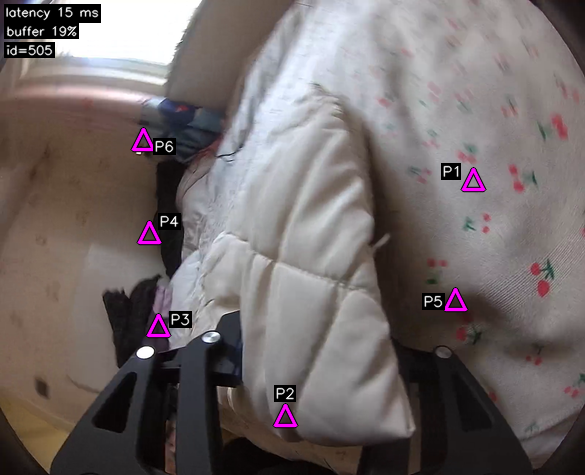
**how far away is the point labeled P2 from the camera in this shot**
Approximately 6.3 centimeters.

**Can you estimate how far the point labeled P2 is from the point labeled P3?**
Approximately 80.0 centimeters.

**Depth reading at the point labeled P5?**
Approximately 8.3 centimeters.

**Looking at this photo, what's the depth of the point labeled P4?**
Approximately 113.0 centimeters.

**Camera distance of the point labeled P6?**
Approximately 90.4 centimeters.

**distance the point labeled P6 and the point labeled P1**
Approximately 127.4 centimeters.

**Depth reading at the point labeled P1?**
Approximately 7.8 centimeters.

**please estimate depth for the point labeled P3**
Approximately 66.3 centimeters.

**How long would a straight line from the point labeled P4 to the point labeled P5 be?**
Approximately 137.8 centimeters.

